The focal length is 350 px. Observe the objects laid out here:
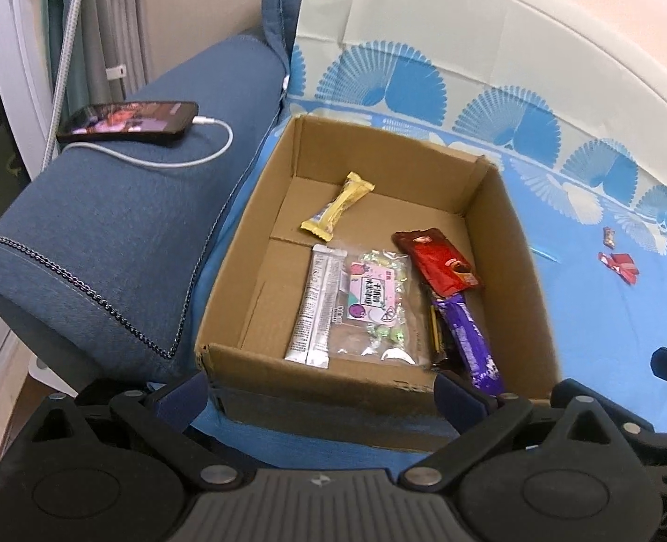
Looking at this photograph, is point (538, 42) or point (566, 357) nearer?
point (566, 357)

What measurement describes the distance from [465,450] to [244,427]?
280 mm

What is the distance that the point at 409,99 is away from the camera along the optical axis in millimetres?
662

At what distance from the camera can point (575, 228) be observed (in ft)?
1.95

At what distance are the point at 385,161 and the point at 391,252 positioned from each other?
131 millimetres

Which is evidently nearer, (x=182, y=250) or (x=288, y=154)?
(x=182, y=250)

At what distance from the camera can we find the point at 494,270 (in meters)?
0.39

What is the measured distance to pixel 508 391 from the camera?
0.981 feet

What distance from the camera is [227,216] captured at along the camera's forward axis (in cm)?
46.4

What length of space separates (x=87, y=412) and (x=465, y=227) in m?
0.50

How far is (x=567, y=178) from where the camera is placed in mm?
705

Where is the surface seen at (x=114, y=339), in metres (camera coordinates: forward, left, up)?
(0.226, 0.167, -0.051)

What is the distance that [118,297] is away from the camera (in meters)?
0.24

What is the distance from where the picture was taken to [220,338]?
26.0 centimetres

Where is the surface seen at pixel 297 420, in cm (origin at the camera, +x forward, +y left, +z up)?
(27.3, 3.0, -12.5)

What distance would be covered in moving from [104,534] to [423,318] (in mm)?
368

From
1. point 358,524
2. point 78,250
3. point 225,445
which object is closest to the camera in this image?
point 358,524

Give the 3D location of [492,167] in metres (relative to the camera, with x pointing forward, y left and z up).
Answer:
(0.432, -0.219, 0.144)

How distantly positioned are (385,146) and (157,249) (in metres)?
0.32

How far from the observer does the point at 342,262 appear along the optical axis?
0.40 metres

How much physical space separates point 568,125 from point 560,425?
0.84 m

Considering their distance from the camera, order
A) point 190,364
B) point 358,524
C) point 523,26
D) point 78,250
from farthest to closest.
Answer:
point 523,26, point 190,364, point 78,250, point 358,524

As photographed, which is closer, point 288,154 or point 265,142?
point 288,154
